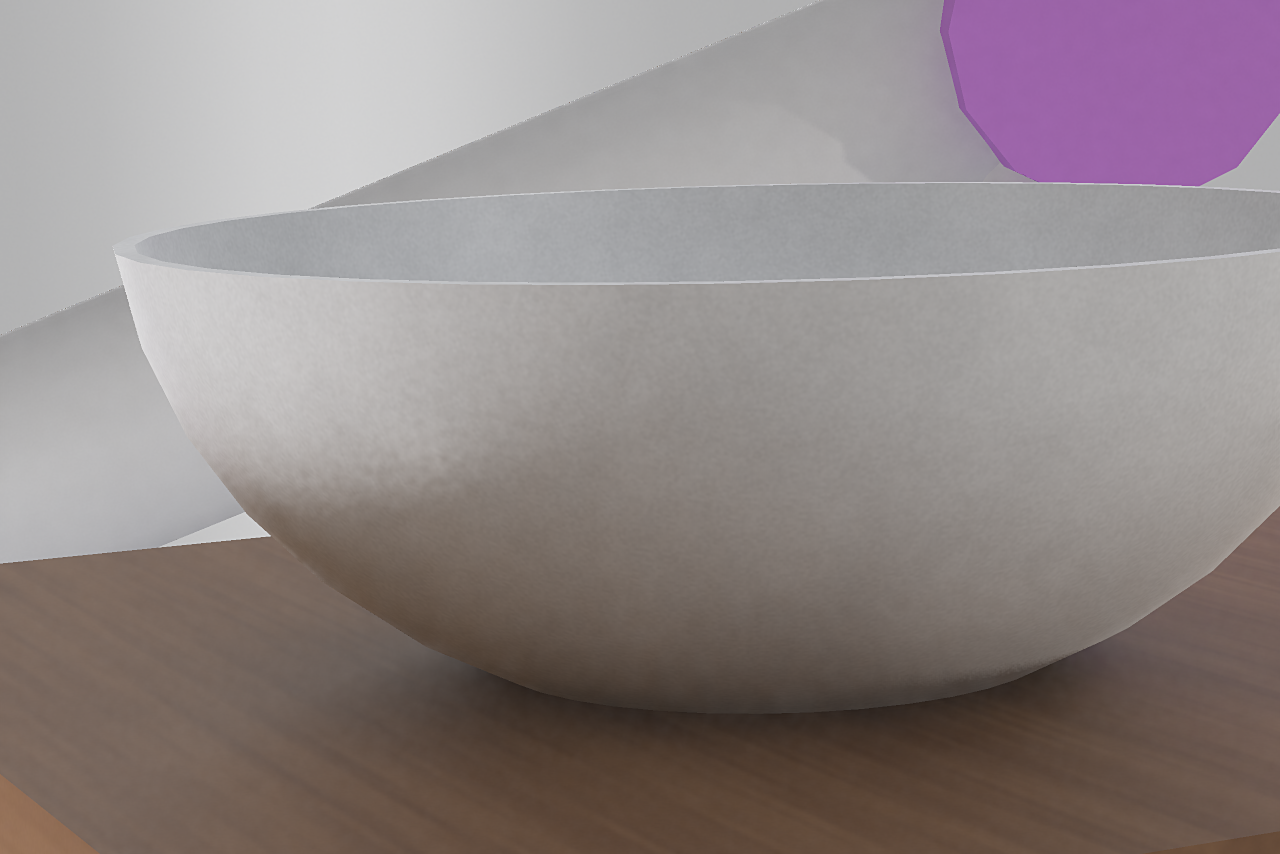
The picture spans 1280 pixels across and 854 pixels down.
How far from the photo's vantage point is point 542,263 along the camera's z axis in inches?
21.37

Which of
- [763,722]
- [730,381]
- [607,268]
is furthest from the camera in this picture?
[607,268]

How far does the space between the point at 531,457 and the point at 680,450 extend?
1.9 centimetres

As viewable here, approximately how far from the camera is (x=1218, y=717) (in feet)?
1.388

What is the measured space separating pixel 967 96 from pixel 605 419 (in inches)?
22.67

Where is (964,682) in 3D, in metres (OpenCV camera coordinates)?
(0.043, 0.034, 0.431)

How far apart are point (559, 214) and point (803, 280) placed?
0.571 ft

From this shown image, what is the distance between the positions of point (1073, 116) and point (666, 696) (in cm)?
54.5

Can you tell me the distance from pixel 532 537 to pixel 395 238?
0.465 ft

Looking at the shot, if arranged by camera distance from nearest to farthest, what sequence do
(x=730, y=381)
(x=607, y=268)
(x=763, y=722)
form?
(x=730, y=381)
(x=763, y=722)
(x=607, y=268)

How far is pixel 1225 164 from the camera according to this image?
94.6 centimetres

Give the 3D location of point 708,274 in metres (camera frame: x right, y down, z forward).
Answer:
(0.012, -0.026, 0.549)

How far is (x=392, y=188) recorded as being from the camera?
982 millimetres

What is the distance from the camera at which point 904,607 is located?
40.2 cm

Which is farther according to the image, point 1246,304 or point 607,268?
point 607,268

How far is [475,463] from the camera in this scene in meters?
0.392

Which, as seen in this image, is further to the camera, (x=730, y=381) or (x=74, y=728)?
(x=74, y=728)

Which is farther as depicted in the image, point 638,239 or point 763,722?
point 638,239

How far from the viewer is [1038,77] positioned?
941mm

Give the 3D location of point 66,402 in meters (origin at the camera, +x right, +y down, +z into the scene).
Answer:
(-0.170, -0.007, 0.966)

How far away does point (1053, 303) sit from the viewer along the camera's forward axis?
38.0 centimetres

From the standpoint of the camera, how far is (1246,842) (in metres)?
0.365

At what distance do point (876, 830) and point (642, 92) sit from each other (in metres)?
0.623
